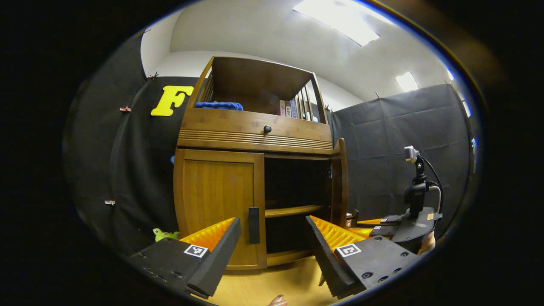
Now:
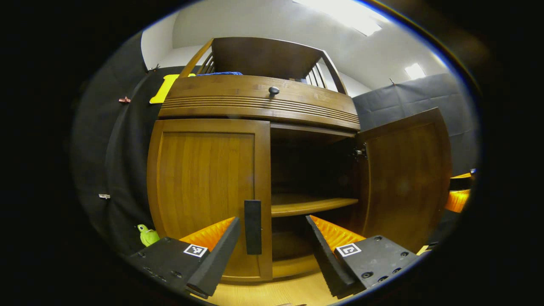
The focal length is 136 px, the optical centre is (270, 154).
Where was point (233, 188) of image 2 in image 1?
[240, 199]
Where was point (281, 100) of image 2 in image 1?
[272, 135]
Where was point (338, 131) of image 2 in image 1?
[315, 157]
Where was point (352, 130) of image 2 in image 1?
[326, 155]
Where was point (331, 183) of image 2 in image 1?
[310, 193]
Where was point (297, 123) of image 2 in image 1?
[283, 153]
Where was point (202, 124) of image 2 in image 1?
[216, 155]
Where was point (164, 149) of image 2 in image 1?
[187, 173]
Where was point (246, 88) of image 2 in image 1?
[247, 125]
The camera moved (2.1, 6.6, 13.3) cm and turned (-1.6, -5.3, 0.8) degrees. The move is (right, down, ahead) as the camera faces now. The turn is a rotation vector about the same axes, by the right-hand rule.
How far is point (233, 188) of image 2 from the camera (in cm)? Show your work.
In image 1: (240, 199)
Lens distortion: too large to triangulate
Estimated depth ~ 25.3 cm
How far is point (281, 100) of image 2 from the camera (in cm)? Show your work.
In image 1: (272, 135)
Lens distortion: too large to triangulate
Estimated depth ~ 30.5 cm
